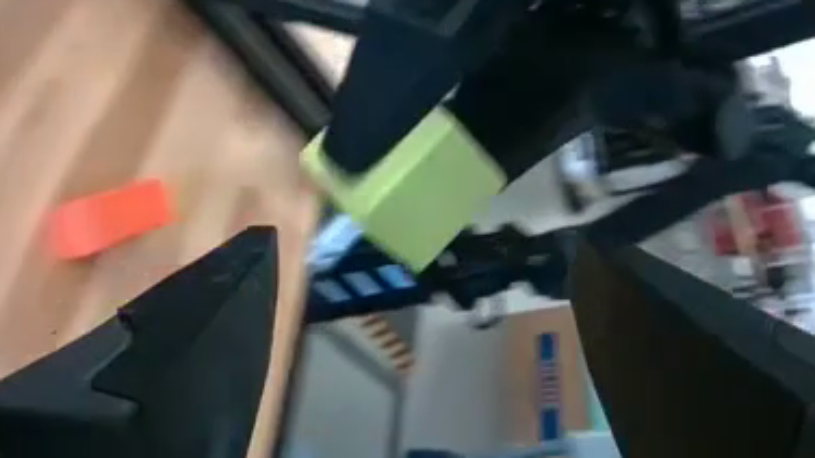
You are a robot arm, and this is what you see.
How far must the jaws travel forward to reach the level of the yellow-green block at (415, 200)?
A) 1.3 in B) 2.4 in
B) 2.4 in
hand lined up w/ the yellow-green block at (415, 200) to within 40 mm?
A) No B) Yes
B) Yes
